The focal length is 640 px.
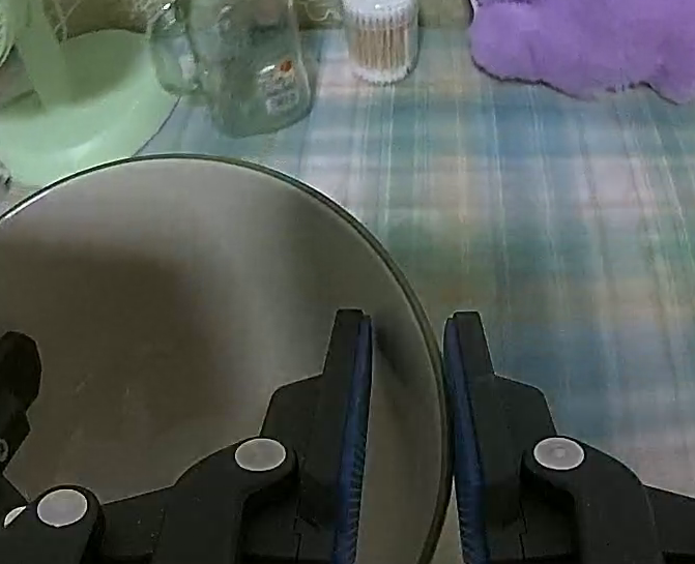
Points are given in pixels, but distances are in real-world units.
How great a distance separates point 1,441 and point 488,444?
10.4 centimetres

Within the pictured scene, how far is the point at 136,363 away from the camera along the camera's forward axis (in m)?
0.169

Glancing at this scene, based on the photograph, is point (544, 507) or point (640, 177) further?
point (640, 177)

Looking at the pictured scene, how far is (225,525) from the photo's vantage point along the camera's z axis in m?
0.072

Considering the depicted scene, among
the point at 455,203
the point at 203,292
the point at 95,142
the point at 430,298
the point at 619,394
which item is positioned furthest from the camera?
the point at 95,142

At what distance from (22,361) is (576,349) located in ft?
0.945

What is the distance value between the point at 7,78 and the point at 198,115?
0.756ft

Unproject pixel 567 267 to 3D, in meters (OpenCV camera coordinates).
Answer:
(0.132, -0.006, 0.371)

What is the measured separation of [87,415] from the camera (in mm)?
170

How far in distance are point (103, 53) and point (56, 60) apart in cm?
6.2

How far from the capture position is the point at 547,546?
72mm

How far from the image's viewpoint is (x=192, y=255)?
0.507 ft

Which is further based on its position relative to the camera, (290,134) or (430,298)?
(290,134)

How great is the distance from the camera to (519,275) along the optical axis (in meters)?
0.373

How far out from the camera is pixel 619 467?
0.254 ft

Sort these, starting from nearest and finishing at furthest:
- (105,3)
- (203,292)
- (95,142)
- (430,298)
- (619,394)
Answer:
(203,292), (619,394), (430,298), (95,142), (105,3)

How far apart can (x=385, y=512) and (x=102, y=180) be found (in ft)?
0.319

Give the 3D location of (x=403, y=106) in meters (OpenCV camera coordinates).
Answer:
(0.041, -0.129, 0.455)

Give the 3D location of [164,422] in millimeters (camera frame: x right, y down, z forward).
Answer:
(-53, 42, 177)

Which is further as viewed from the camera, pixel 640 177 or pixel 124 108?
pixel 124 108

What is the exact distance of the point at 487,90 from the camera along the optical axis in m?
0.456

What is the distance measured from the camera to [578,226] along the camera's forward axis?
0.385m

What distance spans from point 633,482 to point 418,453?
43 mm
